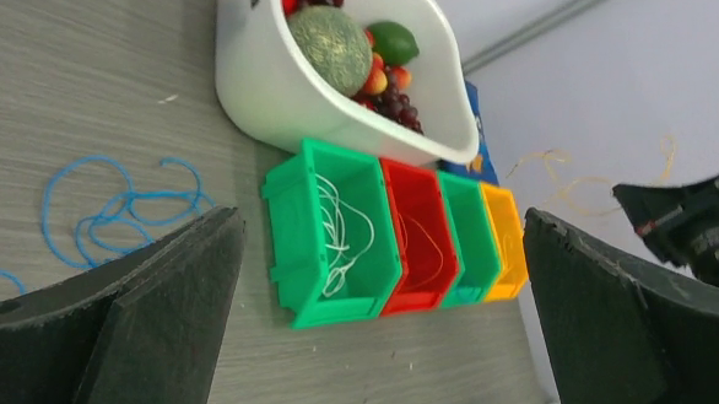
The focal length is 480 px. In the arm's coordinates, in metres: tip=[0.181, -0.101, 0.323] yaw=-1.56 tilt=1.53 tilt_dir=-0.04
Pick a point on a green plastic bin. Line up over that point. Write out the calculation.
Green plastic bin: at (303, 257)
Spot straight below the gripper: (32, 374)
Offset right in the picture ~ 0.169 m
Offset up in the picture ~ 0.125 m
Picture right, in the arm's axes = (cos(yaw), sin(yaw)) = (cos(-1.56), sin(-1.56)) = (0.011, -1.000)
Picture up, in the arm's axes = (-sin(yaw), cos(yaw)) = (1.000, 0.011)
Move = offset right * picture right + offset up * picture up = 0.169 * (0.011, -1.000) + 0.125 * (1.000, 0.011) = (0.127, -0.168) m
Goal = tip + move = (0.181, -0.101) + (0.127, -0.168) = (0.308, -0.269) m
Length of the move = sqrt(0.127**2 + (-0.168)**2) = 0.211 m
Already lined up (within 0.02 m)? 0.211 >= 0.02, so no
